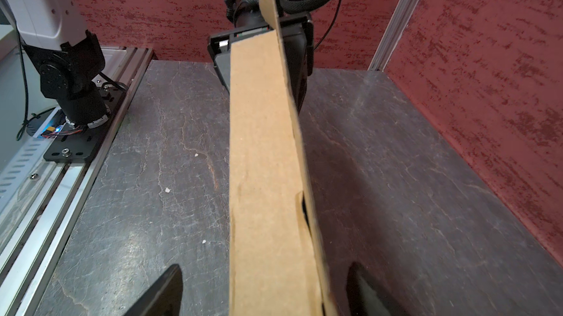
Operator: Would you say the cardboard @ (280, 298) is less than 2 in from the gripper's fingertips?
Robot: Yes
